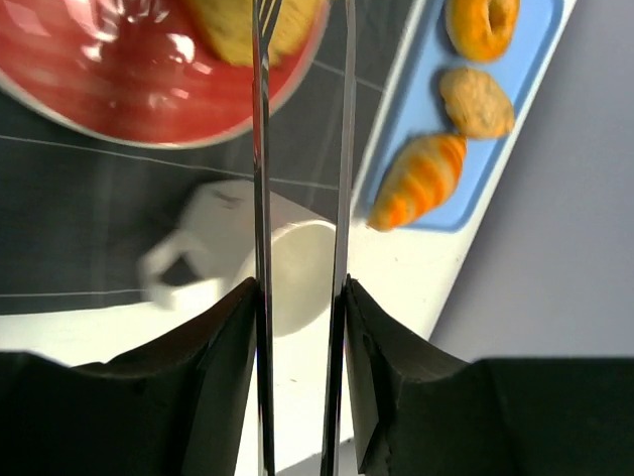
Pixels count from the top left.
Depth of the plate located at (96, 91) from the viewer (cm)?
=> 21.4 centimetres
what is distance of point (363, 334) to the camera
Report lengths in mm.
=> 94 millimetres
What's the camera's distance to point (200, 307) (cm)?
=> 21.1 centimetres
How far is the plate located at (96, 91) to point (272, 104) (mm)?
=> 108 millimetres
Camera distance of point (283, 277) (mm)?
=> 248 millimetres
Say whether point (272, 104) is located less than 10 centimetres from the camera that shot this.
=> no
